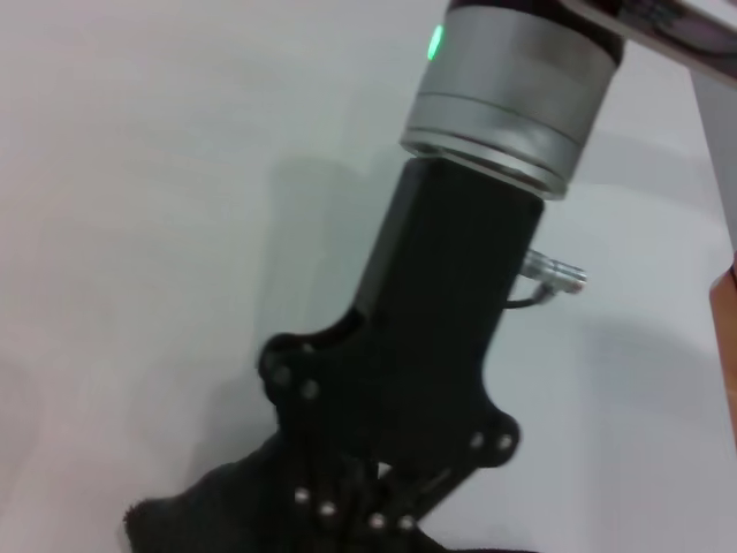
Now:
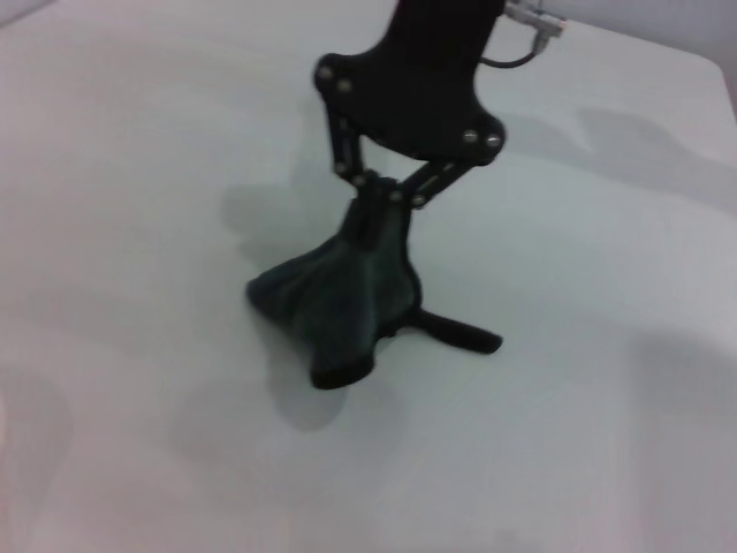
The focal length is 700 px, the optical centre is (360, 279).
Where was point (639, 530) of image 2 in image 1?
[593, 522]
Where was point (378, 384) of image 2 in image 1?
hidden
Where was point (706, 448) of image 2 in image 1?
[661, 438]
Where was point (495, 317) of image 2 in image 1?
hidden
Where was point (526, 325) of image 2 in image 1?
hidden
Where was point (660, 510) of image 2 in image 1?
[614, 502]
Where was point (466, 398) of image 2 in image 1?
hidden
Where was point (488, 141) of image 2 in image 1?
moved
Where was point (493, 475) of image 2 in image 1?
hidden
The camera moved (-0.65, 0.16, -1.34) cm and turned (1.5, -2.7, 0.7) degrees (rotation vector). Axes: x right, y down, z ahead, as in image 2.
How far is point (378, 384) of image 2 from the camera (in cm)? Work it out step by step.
Match in image 1: hidden, so can't triangulate
Estimated depth ≈ 34.6 cm
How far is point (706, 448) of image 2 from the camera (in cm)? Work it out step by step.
Match in image 1: (661, 438)
Lens distortion: small
Without the rotation = (661, 438) rotated by (-1.5, 2.7, -0.7) degrees = (705, 457)
Disparity in y = 457 − 448 = 9 px, too small to triangulate
Estimated depth ≈ 35.3 cm
